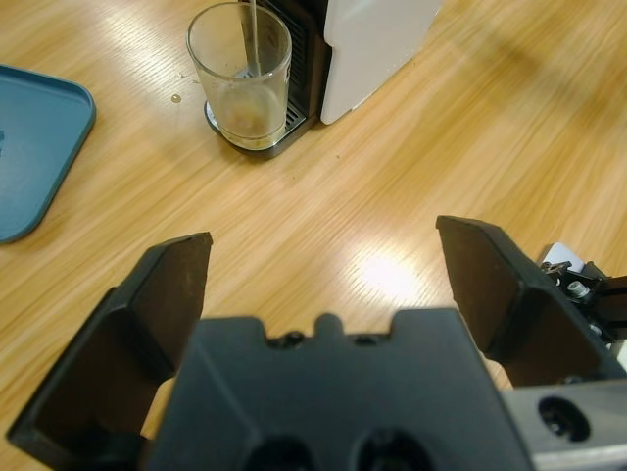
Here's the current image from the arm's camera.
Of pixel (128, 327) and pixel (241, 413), pixel (128, 327) is lower.
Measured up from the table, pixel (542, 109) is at 0 mm.
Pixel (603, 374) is 225 mm above the table.
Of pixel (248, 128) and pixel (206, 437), pixel (248, 128) is lower.
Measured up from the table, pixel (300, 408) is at 228 mm.
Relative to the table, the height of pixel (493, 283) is 200 mm.
